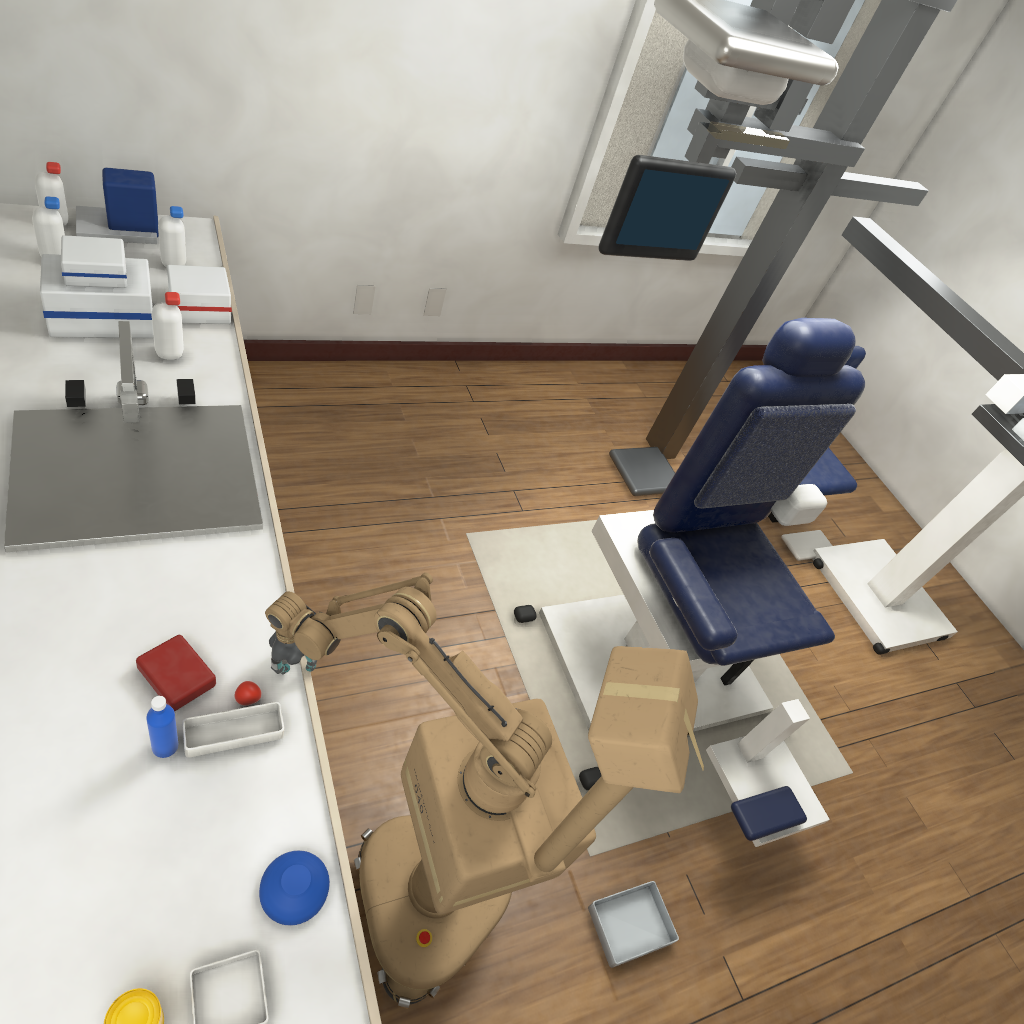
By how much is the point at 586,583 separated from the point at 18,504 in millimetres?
2366

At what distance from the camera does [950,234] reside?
14.277ft

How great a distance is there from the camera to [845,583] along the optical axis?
159.59 inches

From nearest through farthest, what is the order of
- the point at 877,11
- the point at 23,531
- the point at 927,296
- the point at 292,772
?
the point at 292,772
the point at 23,531
the point at 877,11
the point at 927,296

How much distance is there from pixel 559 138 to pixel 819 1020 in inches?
152.17

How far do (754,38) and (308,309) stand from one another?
2.553 m

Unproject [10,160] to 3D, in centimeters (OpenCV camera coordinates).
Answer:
(-200.3, -140.4, 299.3)

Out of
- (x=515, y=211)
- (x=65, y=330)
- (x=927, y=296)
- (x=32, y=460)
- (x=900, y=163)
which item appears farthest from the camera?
(x=900, y=163)

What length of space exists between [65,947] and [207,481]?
1.227 metres

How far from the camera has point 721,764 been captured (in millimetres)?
2866

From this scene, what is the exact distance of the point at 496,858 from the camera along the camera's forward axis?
159.1 cm

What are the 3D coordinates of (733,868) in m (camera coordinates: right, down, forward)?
(0.851, 1.370, 2.879)

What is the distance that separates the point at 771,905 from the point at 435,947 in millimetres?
1369

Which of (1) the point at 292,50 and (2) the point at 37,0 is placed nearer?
(2) the point at 37,0

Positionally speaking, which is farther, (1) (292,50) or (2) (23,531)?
(1) (292,50)

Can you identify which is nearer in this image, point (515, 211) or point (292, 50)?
point (292, 50)

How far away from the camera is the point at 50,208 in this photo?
262.0cm

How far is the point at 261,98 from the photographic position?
3.125 meters

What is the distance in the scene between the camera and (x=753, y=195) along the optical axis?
4342 mm

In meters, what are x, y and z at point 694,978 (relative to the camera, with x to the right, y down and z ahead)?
(0.628, 1.605, 2.579)

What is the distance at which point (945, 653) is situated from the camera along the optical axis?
13.081 feet

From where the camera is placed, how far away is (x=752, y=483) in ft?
8.911

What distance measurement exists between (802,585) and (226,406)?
3.052 m
